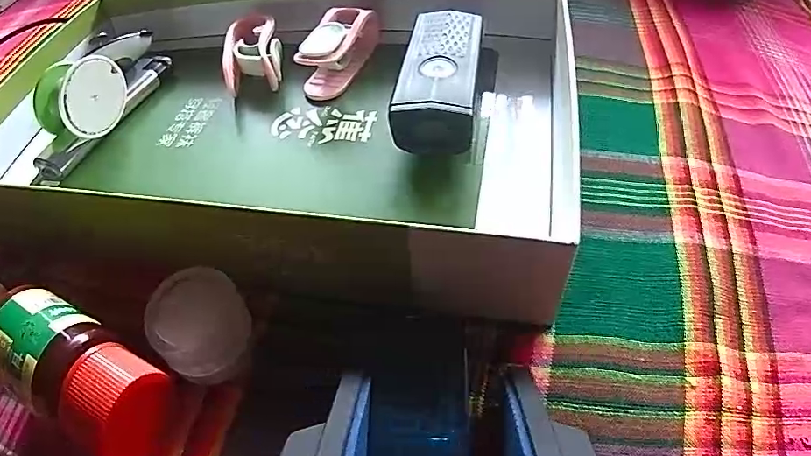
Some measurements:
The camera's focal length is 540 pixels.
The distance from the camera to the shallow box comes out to 7 inches.
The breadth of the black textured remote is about 1 inch.
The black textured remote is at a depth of 7 inches.
